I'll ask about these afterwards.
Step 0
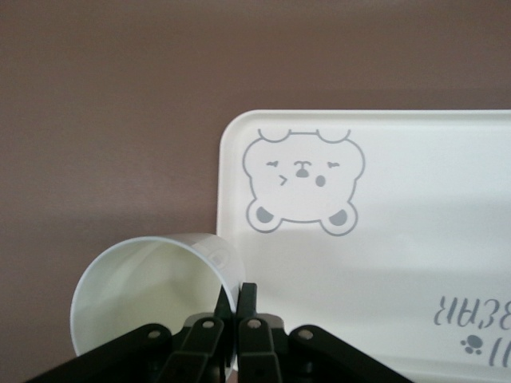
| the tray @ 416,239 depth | 252 millimeters |
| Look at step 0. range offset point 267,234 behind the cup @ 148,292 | 77 millimeters |
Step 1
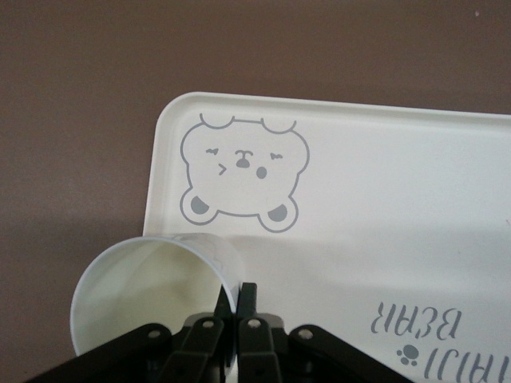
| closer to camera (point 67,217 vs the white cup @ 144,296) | The white cup @ 144,296 |
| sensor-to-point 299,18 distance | 259 millimeters |
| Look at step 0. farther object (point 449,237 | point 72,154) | Point 72,154 |
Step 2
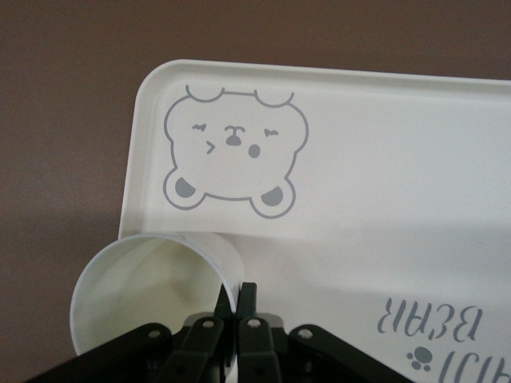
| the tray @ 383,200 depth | 210 millimeters |
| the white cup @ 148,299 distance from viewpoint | 190 millimeters |
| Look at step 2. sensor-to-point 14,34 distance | 243 millimeters |
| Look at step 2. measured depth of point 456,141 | 210 millimeters |
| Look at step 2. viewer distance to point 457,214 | 206 millimeters |
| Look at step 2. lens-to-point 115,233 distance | 225 millimeters |
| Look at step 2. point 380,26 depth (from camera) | 222 millimeters |
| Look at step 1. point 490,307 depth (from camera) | 230 millimeters |
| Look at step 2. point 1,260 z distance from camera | 230 millimeters |
